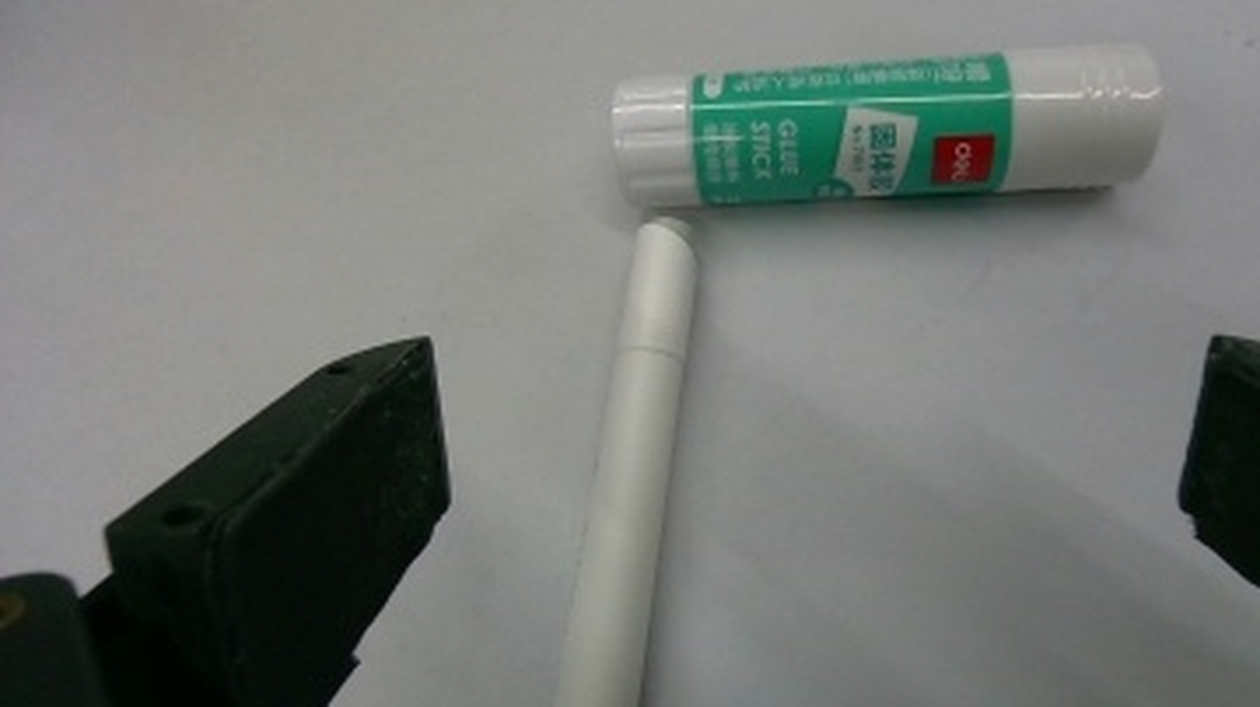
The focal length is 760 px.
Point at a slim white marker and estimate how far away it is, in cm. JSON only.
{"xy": [600, 684], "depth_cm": 11.2}
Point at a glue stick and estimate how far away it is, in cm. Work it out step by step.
Pixel: (1016, 120)
Edges: (613, 139), (1159, 113)
Span in pixels = sqrt((1159 - 613)^2 + (139 - 113)^2) = 547 px
Actual span ≈ 9.6 cm
Distance from the camera = focal length * actual span / span in pixels = 760 * 9.6 / 547 = 13.3 cm
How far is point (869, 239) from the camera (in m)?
0.15
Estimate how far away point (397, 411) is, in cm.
8.0
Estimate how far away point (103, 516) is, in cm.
14.1
